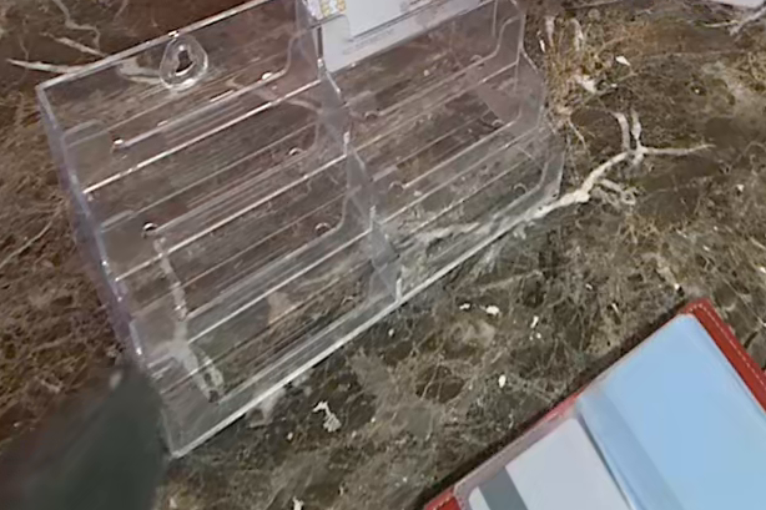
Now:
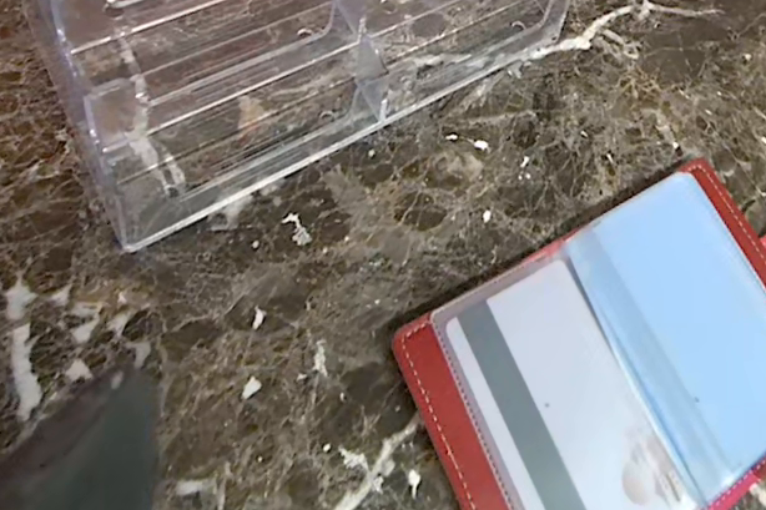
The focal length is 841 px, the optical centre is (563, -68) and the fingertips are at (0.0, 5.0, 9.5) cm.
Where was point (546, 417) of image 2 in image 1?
out of view
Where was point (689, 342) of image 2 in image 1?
[701, 485]
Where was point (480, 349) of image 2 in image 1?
out of view
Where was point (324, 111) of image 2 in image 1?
[346, 297]
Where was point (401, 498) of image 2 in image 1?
out of view
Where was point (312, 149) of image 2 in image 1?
[337, 335]
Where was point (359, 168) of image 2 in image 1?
[381, 349]
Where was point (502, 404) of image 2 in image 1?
out of view
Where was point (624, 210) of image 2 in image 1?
[630, 359]
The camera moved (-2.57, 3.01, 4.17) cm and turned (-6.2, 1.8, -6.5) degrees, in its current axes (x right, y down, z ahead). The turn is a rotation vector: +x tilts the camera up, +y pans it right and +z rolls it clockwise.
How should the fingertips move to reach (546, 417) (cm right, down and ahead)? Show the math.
Match in image 1: out of view, so can't triangulate
Depth by eye ≈ 29.0 cm
Right of the camera ≈ -0.6 cm
Down from the camera ≈ 15.7 cm
From the fingertips = (right, down, depth) − fingertips = (-0.6, 15.7, 29.0) − (0.0, 5.0, 9.5) = (-0.6, 10.7, 19.5) cm
Between the fingers? no
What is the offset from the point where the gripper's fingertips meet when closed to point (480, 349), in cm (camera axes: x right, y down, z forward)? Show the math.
Match in image 1: out of view, so can't triangulate
Depth by eye ≈ 29.6 cm
Right of the camera ≈ -2.9 cm
Down from the camera ≈ 13.8 cm
From the fingertips = (right, down, depth) − fingertips = (-2.9, 13.8, 29.6) − (0.0, 5.0, 9.5) = (-2.9, 8.8, 20.1) cm
Between the fingers? no
